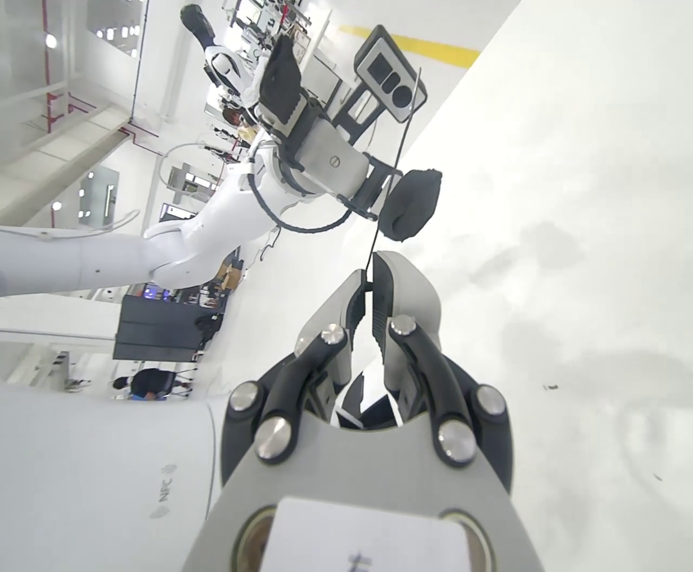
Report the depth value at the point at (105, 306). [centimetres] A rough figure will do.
Depth: 466 centimetres.

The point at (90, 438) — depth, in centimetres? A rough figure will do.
Estimated at 22 centimetres.

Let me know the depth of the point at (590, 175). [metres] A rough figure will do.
0.26 metres or so.

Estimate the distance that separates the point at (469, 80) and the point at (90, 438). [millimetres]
My estimate is 697 millimetres.

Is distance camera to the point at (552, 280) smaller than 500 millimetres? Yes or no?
yes

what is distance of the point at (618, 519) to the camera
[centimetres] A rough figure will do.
Close to 18 centimetres.

